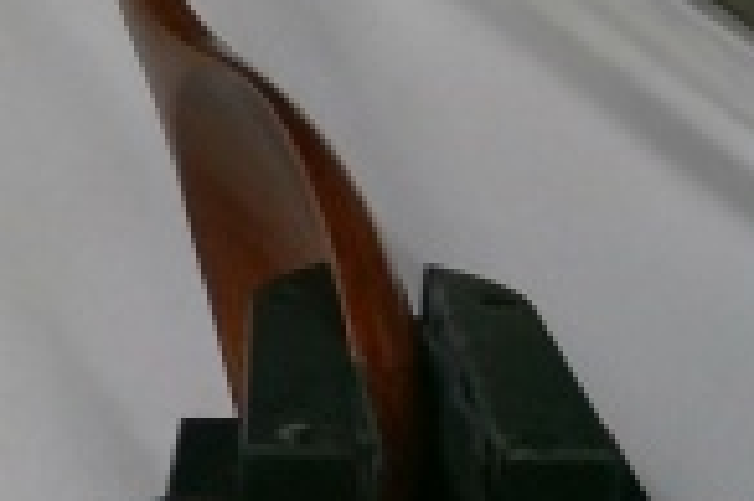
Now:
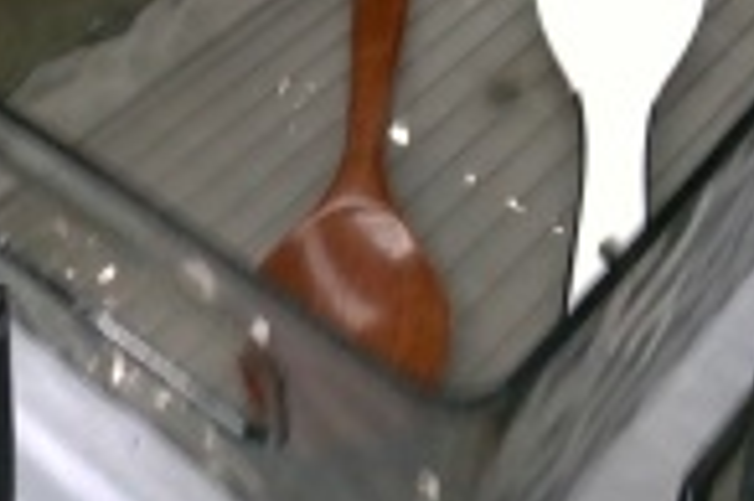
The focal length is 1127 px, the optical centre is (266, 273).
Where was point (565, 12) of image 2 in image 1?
out of view
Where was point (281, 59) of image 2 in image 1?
out of view
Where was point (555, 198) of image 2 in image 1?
out of view
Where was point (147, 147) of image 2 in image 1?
out of view
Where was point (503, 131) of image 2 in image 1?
out of view
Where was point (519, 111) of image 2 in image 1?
out of view
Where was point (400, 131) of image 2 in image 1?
out of view
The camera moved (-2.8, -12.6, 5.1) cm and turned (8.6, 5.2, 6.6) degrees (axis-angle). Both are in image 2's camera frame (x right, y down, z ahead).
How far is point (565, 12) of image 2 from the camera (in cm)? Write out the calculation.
Same point in image 1: out of view, so can't triangulate
Depth ≈ 28.2 cm
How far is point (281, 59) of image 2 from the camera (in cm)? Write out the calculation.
Same point in image 1: out of view, so can't triangulate
Depth ≈ 30.2 cm
